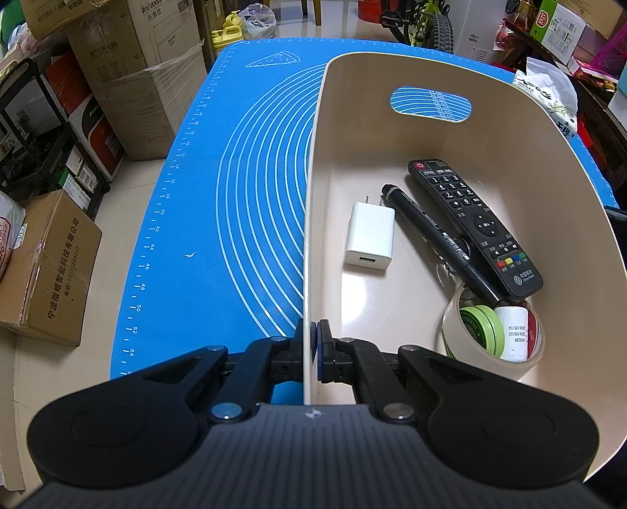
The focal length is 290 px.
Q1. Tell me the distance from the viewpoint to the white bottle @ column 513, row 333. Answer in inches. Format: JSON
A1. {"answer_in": 6.7}

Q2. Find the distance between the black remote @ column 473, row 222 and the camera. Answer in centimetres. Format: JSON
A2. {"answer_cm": 21.8}

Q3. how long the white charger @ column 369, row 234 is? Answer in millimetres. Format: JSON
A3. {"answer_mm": 51}

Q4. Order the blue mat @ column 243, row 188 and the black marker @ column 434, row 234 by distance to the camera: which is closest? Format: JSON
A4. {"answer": "black marker"}

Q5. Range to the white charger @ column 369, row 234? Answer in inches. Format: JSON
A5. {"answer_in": 8.7}

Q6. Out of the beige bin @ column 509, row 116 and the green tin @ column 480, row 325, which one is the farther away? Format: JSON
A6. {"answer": "beige bin"}

